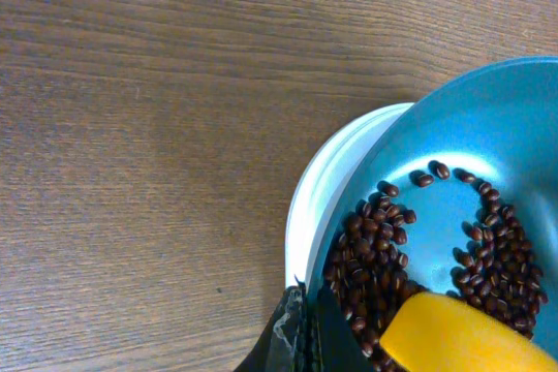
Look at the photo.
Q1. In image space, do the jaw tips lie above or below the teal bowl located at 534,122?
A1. Below.

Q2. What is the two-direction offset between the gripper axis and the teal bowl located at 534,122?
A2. 9.6 centimeters right, then 3.4 centimeters up.

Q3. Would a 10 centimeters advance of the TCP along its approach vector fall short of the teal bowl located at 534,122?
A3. No.

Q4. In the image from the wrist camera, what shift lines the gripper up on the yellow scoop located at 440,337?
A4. 4.2 centimeters right, then 2.1 centimeters down.

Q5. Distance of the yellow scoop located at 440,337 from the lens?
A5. Around 11.1 centimeters.

